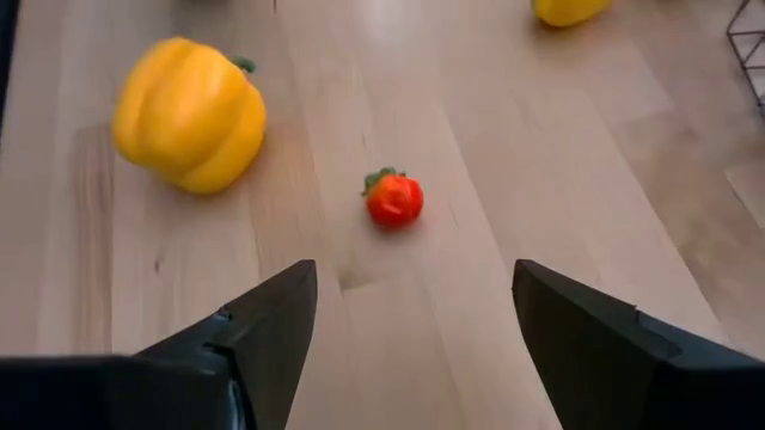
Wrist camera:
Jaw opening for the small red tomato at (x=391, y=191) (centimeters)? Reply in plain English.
Edge to edge, the small red tomato at (x=391, y=191) spans 3.1 cm.
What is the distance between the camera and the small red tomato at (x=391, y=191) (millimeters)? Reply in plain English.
The small red tomato at (x=391, y=191) has a depth from the camera of 213 mm.
